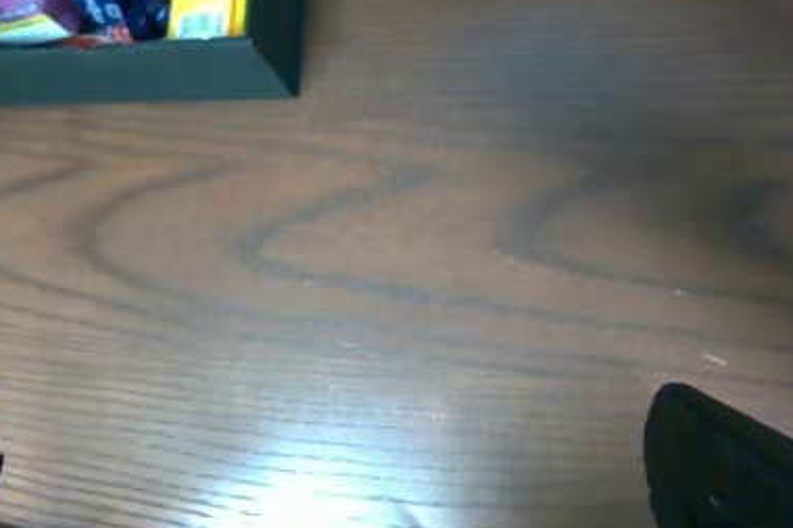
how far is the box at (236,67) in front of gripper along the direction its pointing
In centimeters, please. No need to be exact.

Still 26 cm.

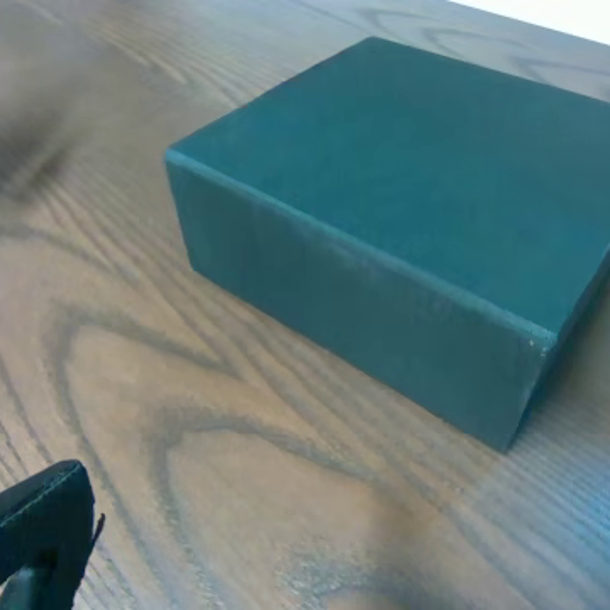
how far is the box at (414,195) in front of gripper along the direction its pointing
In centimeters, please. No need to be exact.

Still 17 cm.

